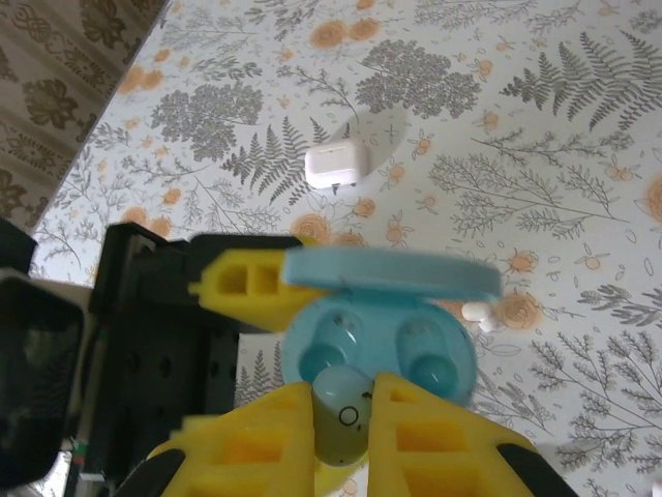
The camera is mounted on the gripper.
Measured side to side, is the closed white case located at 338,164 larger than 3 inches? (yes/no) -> no
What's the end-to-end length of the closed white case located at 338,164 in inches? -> Around 2.4 inches, longest side.
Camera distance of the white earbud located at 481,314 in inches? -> Close to 11.8 inches.
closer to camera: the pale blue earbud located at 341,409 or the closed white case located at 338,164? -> The closer one is the pale blue earbud.
